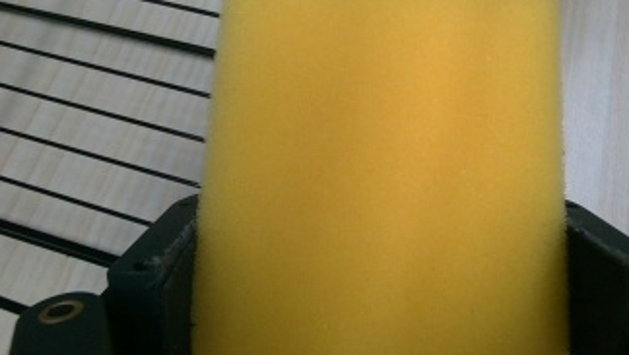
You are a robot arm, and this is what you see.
- What depth would a depth sensor at the camera report for the spot at pixel 94,173?
- 0.199 meters.
- What depth would a depth sensor at the camera report for the spot at pixel 55,290?
- 0.184 meters.
- What depth would a depth sensor at the camera report for the spot at pixel 600,161?
- 0.179 meters.
- What depth would a depth sensor at the camera report for the spot at pixel 437,210?
- 0.075 meters.
- What depth would a depth sensor at the camera report for the spot at pixel 164,177?
- 0.195 meters.
- What depth would a depth sensor at the camera report for the spot at pixel 96,49?
- 0.219 meters.
- Could you work out the distance between the spot at pixel 96,49 and the spot at pixel 600,161?
- 0.246 meters.
